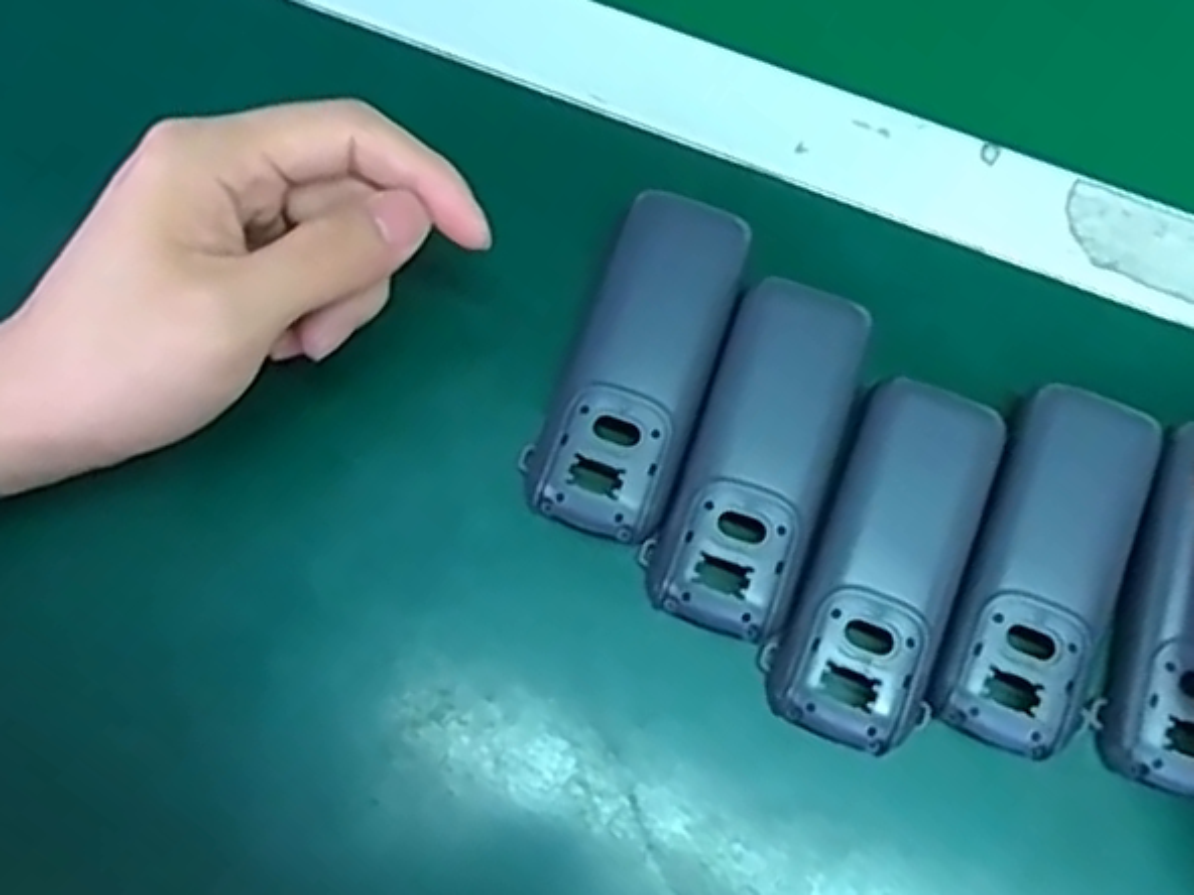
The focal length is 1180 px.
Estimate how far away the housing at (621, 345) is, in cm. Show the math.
Opposite edges: (698, 201), (575, 527)
Real size ≈ 10.7 cm
Apparent size = √((698 − 575)² + (527 − 201)²) = 348 px
Depth = focal length × real size / apparent size = 1180 × 10.7 / 348 = 36.3 cm
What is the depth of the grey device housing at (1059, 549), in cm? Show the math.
Opposite edges: (1097, 394), (990, 744)
Real size ≈ 10.8 cm
Apparent size = √((1097 − 990)² + (744 − 394)²) = 366 px
Depth = focal length × real size / apparent size = 1180 × 10.8 / 366 = 34.8 cm
